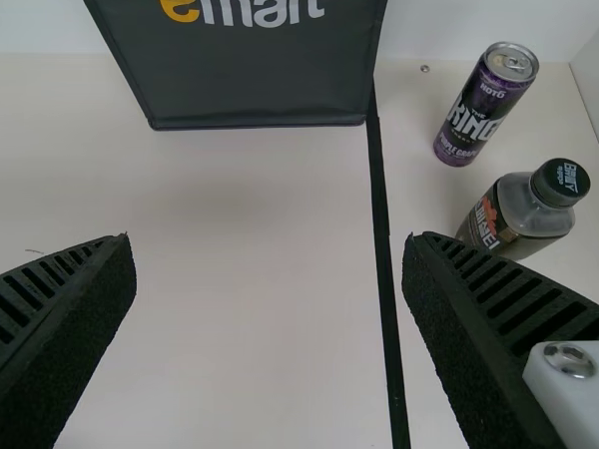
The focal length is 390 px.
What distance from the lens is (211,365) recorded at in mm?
404

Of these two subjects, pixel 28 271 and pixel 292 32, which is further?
pixel 292 32

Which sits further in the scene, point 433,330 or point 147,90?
point 147,90

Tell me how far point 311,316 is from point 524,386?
14.72 inches

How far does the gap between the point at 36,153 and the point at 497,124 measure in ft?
1.880

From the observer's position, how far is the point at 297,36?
1.265 ft

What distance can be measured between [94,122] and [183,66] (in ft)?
0.640

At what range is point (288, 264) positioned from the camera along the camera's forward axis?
45.2 cm

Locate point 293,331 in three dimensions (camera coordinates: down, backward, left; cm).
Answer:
(11.5, -42.1, 0.7)

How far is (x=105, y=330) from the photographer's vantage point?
3.74 inches

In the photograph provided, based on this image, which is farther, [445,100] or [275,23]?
[445,100]

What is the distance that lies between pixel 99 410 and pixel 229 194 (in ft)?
0.880

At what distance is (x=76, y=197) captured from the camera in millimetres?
482

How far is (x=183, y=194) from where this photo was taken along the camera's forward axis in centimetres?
48.7

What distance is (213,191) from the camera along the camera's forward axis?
1.607 ft

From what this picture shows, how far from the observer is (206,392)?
393 mm

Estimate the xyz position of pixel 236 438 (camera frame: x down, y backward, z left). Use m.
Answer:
(0.206, -0.378, 0.061)
